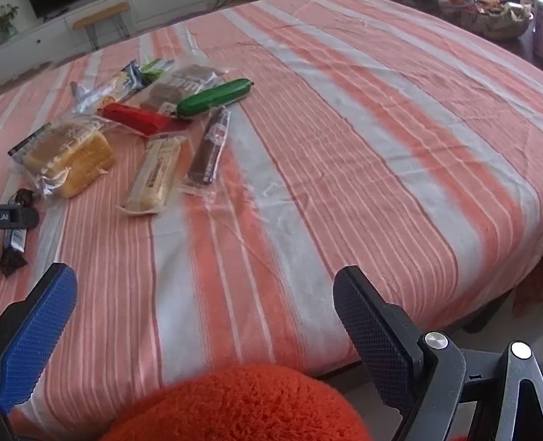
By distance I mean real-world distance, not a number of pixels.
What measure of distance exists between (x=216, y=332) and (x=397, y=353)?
5.09 inches

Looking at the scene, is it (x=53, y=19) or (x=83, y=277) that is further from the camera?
(x=53, y=19)

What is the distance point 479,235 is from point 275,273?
0.470 feet

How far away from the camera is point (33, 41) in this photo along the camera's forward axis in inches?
81.81

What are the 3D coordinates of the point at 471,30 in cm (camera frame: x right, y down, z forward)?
(45.7, -37.2, 56.1)

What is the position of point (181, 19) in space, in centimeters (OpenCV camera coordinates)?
(-68.6, -163.5, 237.3)

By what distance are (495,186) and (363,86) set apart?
7.35 inches

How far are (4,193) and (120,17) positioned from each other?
8.801ft

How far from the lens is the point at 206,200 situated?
0.862 feet

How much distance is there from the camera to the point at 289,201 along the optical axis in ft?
0.83

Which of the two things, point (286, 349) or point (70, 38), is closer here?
point (286, 349)

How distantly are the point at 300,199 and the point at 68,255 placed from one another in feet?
0.61

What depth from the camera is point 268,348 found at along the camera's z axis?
18.0 centimetres

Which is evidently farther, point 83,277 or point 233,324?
point 83,277

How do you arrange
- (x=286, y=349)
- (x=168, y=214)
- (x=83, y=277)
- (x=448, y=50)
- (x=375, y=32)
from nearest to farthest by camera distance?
(x=286, y=349), (x=83, y=277), (x=168, y=214), (x=448, y=50), (x=375, y=32)

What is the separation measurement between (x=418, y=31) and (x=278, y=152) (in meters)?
0.36

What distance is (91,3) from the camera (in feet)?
6.84

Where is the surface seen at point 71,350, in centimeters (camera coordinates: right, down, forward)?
(-12.2, 8.9, 18.1)

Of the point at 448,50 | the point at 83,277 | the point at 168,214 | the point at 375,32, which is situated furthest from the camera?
the point at 375,32

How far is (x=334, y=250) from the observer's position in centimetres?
21.9

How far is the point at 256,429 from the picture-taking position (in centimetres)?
11.0

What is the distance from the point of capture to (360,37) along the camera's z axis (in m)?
0.45

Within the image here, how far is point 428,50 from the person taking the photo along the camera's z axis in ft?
1.30
